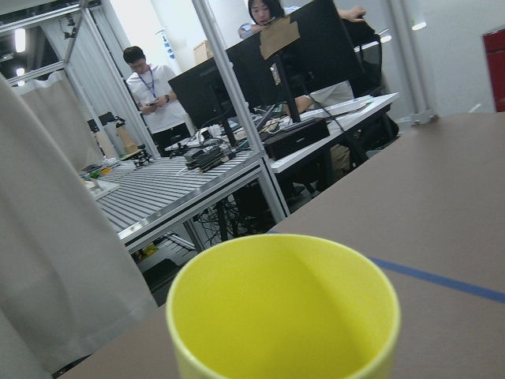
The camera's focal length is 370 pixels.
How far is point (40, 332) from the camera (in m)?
0.89
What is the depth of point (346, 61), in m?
1.45
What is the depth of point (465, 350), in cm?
24.7
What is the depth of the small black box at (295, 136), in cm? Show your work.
Actual size ≈ 7.9 cm
Endpoints: (292, 129), (301, 148)
Apparent size = √((301 − 292)² + (148 − 129)²) = 21 px
Distance from the camera = focal length × actual size ÷ apparent size = 370 × 7.9 ÷ 21 = 139.2 cm
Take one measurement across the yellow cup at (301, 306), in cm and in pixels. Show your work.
Actual size ≈ 7.2 cm
Endpoints: (167, 306), (398, 306)
Apparent size = 398 − 167 = 231 px
